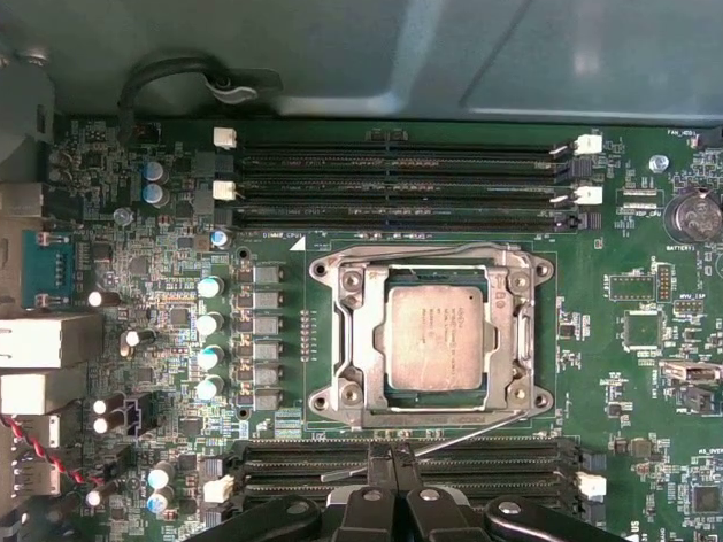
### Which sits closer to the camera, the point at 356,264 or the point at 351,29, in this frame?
The point at 351,29

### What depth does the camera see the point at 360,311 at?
18.4 cm

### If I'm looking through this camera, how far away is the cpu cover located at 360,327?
18.4 cm

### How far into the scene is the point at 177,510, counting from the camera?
18.7 cm

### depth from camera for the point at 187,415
18.8 cm

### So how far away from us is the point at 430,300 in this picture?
18.3 cm

